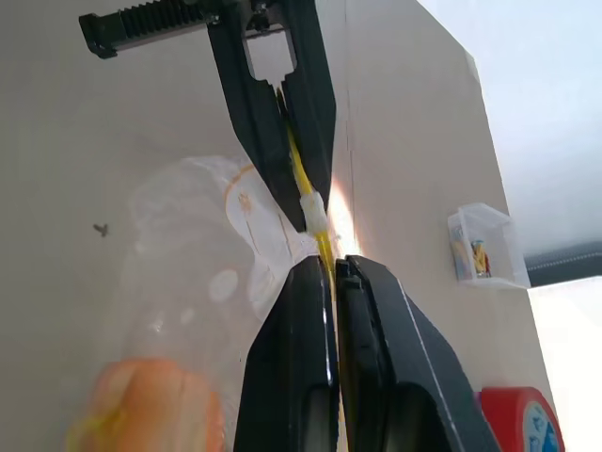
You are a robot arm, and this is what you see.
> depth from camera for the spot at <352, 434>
0.07 metres
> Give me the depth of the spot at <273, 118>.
0.11 metres
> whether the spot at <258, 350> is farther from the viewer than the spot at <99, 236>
Nope
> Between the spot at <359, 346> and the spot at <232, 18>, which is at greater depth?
The spot at <232, 18>
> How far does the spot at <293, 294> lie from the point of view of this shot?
0.07 metres
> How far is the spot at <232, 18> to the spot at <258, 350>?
0.10 metres
